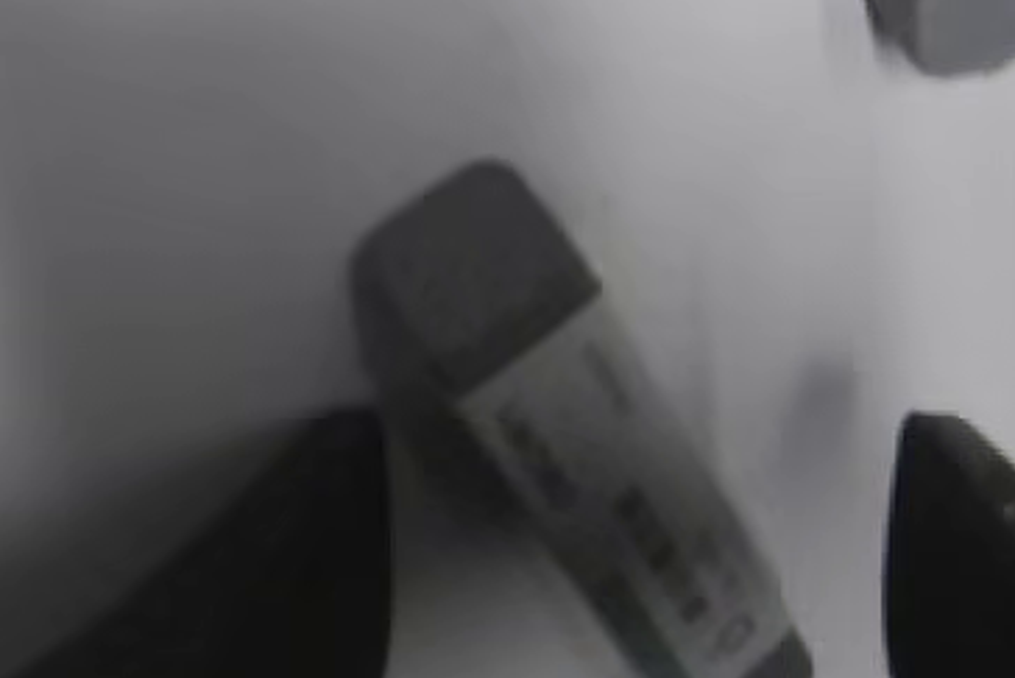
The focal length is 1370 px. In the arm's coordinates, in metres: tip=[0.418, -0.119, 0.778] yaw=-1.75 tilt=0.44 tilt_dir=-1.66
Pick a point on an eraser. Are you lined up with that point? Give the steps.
Eraser: at (494, 336)
Where the gripper would land: (611, 522)
Offset right in the image ≈ -0.009 m
Offset up in the image ≈ 0.019 m
Image right, in the arm's axes = (cos(yaw), sin(yaw)) = (cos(-1.75), sin(-1.75)) = (-0.178, -0.984)
Image up, in the arm's axes = (-sin(yaw), cos(yaw)) = (0.984, -0.178)
Move = offset right * image right + offset up * image up = -0.009 * (-0.178, -0.984) + 0.019 * (0.984, -0.178) = (0.020, 0.005) m
New position = tip + move = (0.418, -0.119) + (0.020, 0.005) = (0.438, -0.114) m
Length of the move = sqrt(0.020^2 + 0.005^2) = 0.021 m
Lined up (within 0.02 m)? 0.021 >= 0.02, so no
